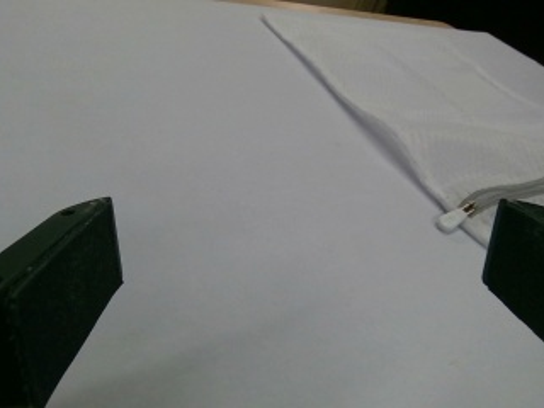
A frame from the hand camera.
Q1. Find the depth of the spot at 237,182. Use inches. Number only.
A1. 8.6

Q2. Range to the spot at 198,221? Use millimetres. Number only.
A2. 190

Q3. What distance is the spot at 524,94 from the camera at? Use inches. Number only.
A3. 19.2

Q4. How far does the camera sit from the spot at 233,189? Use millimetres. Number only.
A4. 214

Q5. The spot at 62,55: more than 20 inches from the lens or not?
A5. no

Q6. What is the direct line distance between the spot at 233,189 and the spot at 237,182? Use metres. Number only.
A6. 0.007

